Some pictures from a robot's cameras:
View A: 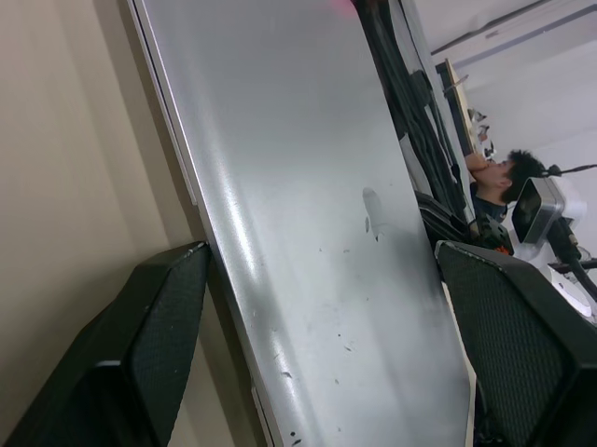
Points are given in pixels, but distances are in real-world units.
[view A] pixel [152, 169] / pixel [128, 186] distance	0.8 cm
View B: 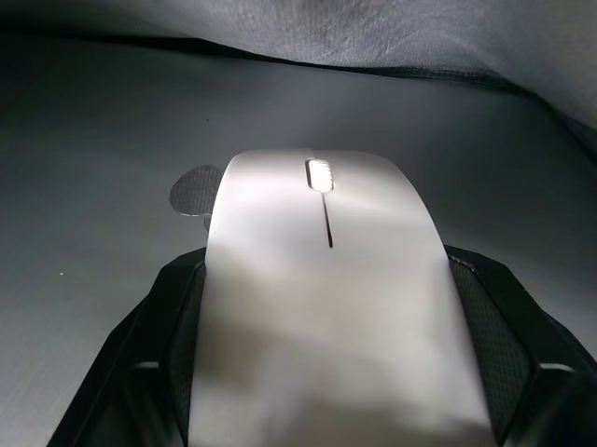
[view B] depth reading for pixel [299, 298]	7.4 cm
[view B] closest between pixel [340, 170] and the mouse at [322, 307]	the mouse at [322, 307]
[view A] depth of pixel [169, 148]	9.5 cm
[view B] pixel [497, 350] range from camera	6.6 cm
